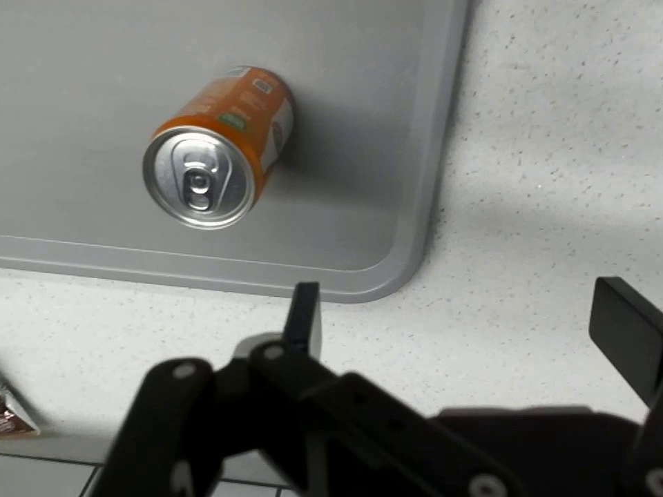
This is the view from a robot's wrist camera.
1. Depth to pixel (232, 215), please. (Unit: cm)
roughly 25.2 cm
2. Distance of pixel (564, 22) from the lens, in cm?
roughly 27.9 cm
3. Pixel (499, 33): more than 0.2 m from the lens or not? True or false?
true
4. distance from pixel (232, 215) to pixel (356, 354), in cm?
roughly 23.0 cm
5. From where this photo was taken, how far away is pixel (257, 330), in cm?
roughly 43.9 cm
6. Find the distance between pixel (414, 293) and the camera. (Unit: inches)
roughly 15.6 in
